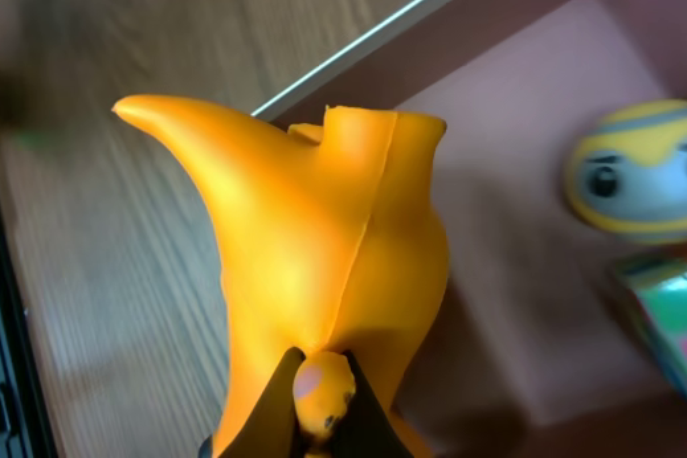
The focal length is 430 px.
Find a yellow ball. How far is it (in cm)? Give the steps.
Position in the image: (653, 179)
Endpoints: (653, 102), (653, 242)
Apparent size = 242 - 102 = 140 px
Real size ≈ 5.3 cm
Depth = focal length * real size / apparent size = 430 * 5.3 / 140 = 16.3 cm
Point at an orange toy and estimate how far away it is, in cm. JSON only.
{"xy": [314, 191], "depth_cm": 9.3}
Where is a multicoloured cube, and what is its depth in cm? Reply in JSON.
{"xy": [682, 281], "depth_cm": 15.1}
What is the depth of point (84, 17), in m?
0.35
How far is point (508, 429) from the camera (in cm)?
22.4
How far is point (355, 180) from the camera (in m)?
0.09
